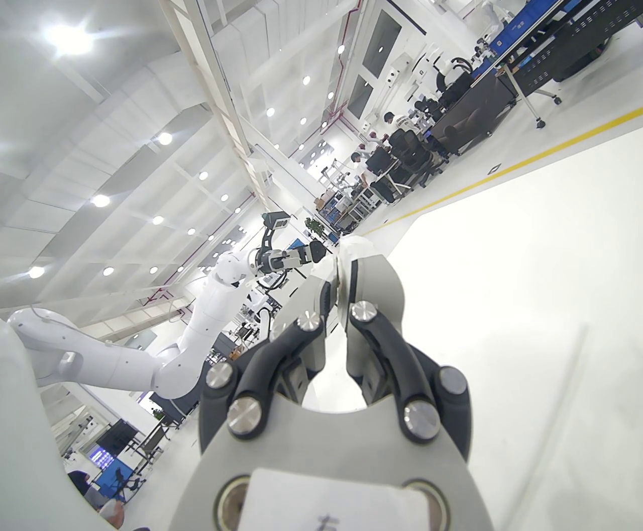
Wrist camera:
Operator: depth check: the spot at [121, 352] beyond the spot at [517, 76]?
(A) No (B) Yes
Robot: (A)
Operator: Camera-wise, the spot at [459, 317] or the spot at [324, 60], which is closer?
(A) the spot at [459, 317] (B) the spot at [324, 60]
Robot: (A)
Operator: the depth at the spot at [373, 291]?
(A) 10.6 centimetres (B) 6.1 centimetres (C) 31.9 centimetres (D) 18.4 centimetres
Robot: (A)
